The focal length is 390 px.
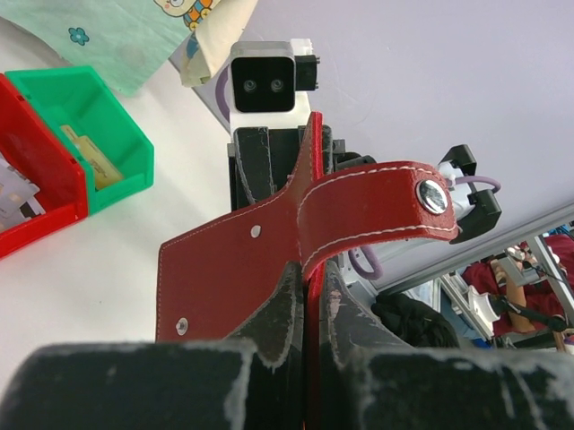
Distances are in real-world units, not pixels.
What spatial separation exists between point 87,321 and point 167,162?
30.5cm

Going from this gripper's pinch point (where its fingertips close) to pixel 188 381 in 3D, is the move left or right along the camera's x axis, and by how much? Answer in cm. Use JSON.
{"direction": "left", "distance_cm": 1.9}

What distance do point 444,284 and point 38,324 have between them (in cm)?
133.0

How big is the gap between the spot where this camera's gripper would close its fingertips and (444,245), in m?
0.84

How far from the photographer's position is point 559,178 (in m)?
0.74

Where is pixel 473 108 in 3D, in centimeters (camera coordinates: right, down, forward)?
(37.0, -21.2, 73.9)

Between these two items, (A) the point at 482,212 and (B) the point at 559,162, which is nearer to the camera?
(A) the point at 482,212

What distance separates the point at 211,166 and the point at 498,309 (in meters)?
1.27

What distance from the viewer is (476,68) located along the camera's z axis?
70.4 centimetres

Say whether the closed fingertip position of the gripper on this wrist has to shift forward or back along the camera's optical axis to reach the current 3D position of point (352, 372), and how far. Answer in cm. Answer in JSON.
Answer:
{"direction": "back", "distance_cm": 11.6}

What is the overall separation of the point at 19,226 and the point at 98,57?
0.27 m

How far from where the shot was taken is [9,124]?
474mm

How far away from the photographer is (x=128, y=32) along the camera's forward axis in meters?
0.53

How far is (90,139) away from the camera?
1.945ft

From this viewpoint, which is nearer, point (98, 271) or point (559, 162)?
point (98, 271)

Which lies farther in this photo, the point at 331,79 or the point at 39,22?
the point at 331,79

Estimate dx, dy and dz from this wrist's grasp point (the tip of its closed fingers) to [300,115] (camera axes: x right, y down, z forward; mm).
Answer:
(0, -90, 128)

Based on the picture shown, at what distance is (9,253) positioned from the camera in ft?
1.40

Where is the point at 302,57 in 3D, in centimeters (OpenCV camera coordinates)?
(1.1, -10.3, 25.3)

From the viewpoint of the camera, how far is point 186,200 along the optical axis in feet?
2.23

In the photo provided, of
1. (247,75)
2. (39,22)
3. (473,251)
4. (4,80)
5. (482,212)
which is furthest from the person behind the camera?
(473,251)

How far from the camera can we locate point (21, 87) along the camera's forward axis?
467 mm

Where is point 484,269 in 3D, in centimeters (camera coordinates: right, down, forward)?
(90.4, 24.8, 169.4)

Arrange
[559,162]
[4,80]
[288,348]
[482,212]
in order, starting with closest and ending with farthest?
[288,348] → [482,212] → [4,80] → [559,162]

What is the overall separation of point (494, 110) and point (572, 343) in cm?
285.0

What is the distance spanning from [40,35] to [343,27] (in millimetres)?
503

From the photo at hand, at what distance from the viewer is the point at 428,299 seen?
1.24m
